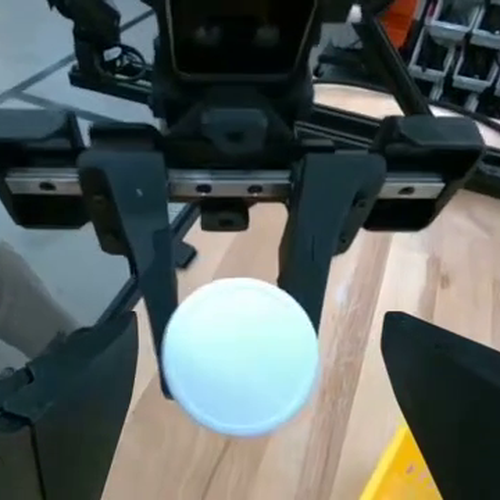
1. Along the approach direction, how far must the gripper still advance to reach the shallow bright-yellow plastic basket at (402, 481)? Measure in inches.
About 3.9 inches, forward only.
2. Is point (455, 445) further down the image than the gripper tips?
Yes.
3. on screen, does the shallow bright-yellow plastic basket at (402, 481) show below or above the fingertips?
The shallow bright-yellow plastic basket at (402, 481) appears below the fingertips in the image.
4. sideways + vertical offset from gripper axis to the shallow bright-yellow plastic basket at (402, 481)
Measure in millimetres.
It's 98 millimetres right and 160 millimetres down in the gripper's frame.
